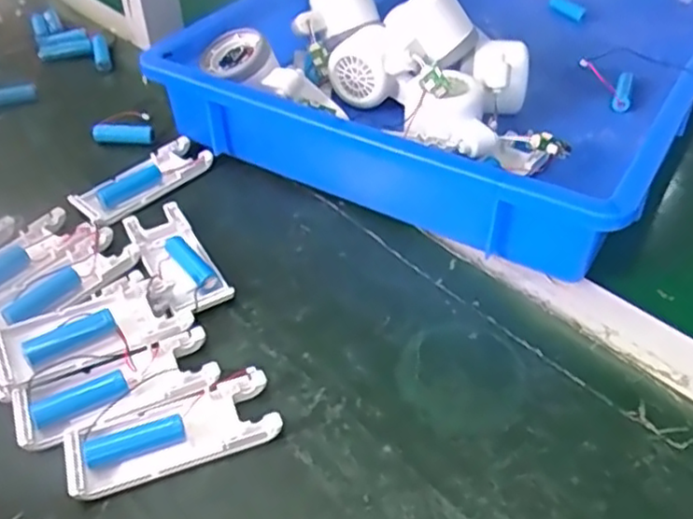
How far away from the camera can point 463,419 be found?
0.357 meters

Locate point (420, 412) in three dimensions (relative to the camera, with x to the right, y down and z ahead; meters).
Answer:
(0.040, 0.083, 0.361)

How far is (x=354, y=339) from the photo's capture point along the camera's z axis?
39.8 centimetres

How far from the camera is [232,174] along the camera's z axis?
1.661ft

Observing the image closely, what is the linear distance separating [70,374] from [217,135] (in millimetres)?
210

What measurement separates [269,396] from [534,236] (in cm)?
18.2

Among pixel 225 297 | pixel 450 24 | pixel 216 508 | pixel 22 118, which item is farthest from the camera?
pixel 22 118

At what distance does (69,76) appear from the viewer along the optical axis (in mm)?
648

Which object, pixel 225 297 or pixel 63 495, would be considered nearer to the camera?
pixel 63 495

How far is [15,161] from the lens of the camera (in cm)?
57.6

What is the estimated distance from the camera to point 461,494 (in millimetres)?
327

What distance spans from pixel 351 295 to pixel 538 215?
0.409 ft

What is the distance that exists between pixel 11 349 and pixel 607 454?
320 mm

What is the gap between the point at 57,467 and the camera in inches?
13.44

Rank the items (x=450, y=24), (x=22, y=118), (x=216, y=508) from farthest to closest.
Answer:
(x=22, y=118) > (x=450, y=24) > (x=216, y=508)

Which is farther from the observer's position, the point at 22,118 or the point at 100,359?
the point at 22,118

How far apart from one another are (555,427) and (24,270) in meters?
0.341

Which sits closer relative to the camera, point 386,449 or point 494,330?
point 386,449

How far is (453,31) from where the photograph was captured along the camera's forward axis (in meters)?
0.515

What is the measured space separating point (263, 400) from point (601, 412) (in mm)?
183

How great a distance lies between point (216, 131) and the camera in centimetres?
49.4

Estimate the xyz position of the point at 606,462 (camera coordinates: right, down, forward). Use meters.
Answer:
(0.132, 0.103, 0.340)

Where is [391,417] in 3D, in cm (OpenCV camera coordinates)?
(2.4, 8.5, 35.9)
